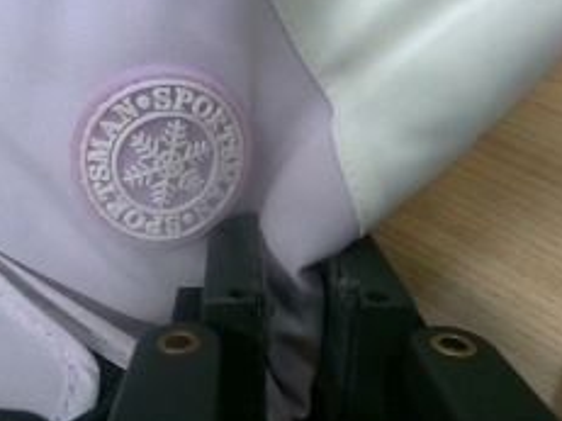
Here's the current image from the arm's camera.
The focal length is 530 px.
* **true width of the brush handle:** Can't see any brush handle.
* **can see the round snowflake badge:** Yes.
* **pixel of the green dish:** No green dish visible.
